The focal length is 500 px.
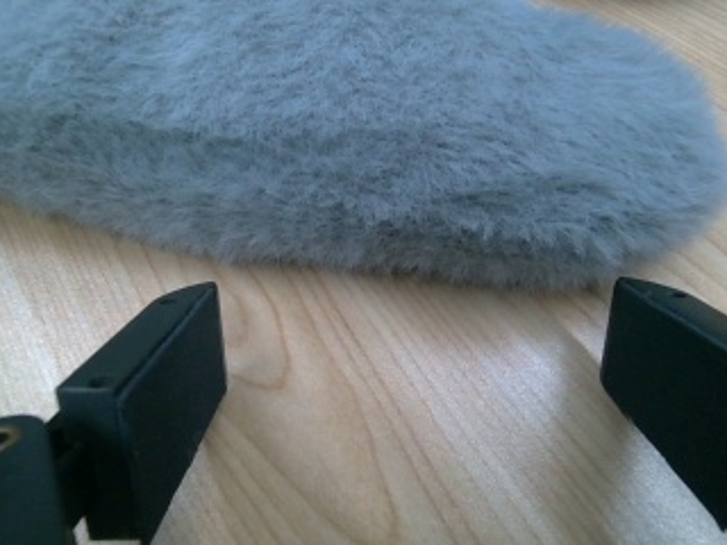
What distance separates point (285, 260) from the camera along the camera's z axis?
4.54 inches

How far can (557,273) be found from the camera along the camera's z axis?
4.13 inches

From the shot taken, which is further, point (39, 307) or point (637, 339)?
point (39, 307)

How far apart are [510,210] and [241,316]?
6.1cm

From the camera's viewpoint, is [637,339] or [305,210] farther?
[305,210]

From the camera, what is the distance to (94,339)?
10.8cm

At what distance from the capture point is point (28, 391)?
0.337 ft

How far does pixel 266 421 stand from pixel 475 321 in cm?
4.9

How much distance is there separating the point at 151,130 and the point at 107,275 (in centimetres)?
3.8

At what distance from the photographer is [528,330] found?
108mm

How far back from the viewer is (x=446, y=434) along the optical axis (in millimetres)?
97

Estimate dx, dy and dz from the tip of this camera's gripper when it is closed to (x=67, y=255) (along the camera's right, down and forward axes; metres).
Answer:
(-0.081, -0.011, 0.006)

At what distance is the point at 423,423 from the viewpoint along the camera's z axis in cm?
9.8

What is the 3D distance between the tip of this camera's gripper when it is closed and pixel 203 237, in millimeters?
49

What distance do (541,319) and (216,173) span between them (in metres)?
0.076

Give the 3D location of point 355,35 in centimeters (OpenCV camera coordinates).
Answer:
(-0.2, -4.8, 9.9)

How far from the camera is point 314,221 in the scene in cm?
10.3

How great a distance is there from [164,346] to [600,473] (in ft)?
0.269

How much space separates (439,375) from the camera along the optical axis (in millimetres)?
103

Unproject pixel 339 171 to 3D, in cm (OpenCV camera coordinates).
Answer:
(-0.5, -2.0, 9.7)

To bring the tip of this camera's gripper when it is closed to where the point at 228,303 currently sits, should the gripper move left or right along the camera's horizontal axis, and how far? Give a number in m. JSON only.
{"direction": "left", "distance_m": 0.041}

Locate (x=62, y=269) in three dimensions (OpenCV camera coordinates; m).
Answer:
(-0.071, -0.001, 0.117)

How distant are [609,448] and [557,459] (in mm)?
11

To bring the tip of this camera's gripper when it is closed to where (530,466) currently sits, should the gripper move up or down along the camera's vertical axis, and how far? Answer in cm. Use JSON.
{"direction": "down", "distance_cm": 3.1}

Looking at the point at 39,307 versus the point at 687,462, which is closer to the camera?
the point at 687,462
